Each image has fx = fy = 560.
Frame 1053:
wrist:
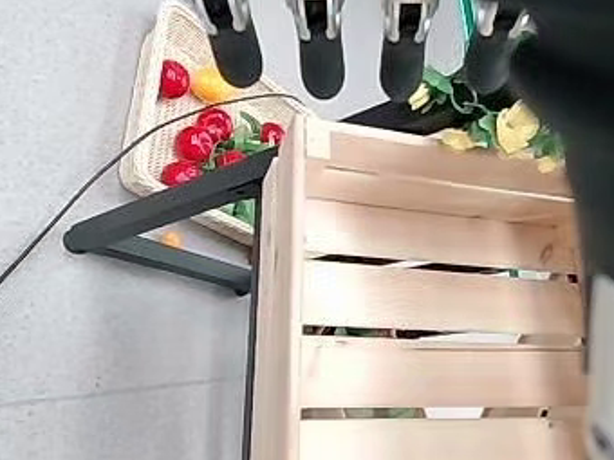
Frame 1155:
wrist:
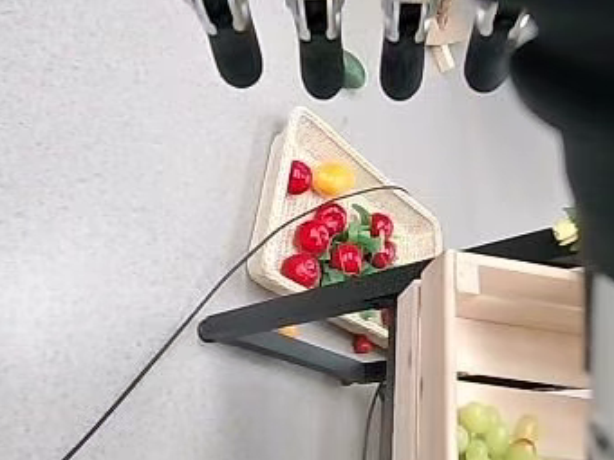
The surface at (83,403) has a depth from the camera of 26.8 inches.
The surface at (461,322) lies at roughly 20.0 inches from the camera.
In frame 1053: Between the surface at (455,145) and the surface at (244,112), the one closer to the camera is the surface at (455,145).
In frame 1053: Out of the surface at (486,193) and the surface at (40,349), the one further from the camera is the surface at (40,349).
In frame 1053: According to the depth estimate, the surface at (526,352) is 19.0 inches from the camera.
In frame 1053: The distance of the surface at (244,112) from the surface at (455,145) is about 27.4 inches.
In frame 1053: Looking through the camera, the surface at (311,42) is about 7.4 inches away.
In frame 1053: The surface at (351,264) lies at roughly 19.4 inches from the camera.
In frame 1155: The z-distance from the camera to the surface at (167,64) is 36.9 inches.
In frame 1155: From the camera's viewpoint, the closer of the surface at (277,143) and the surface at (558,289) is the surface at (558,289).
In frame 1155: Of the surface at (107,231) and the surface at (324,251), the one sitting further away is the surface at (324,251).
